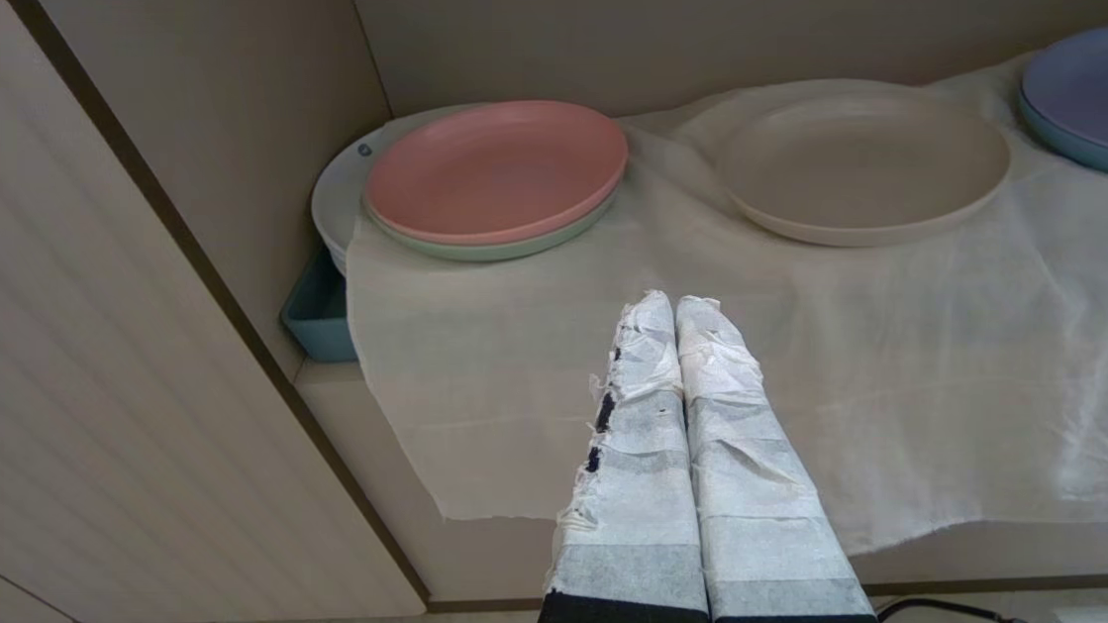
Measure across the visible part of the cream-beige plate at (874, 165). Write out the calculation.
Physical size ≈ 20.7 cm
Edges: (714, 175), (1010, 157)
Apparent size = √((1010 − 714)² + (175 − 157)²) = 297 px
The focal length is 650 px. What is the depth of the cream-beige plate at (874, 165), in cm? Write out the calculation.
Distance = focal length × physical size ÷ apparent size = 650 × 20.7 ÷ 297 = 45.3 cm
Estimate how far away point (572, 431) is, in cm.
47.8
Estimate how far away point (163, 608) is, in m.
0.74
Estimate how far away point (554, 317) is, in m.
0.44
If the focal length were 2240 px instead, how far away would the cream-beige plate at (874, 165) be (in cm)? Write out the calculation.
Distance = focal length × physical size ÷ apparent size = 2240 × 20.7 ÷ 297 = 156.1 cm
